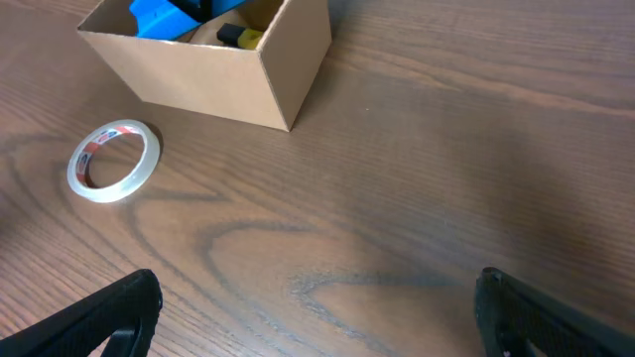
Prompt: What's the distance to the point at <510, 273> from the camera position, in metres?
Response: ~0.229 metres

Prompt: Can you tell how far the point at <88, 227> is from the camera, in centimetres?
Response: ~30.5 centimetres

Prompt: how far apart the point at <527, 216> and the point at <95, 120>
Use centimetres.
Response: ~44.9 centimetres

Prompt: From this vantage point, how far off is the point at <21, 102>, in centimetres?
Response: ~41.1 centimetres

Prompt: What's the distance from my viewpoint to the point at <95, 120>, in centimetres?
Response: ~37.3 centimetres

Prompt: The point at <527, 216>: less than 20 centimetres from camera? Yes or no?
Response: no

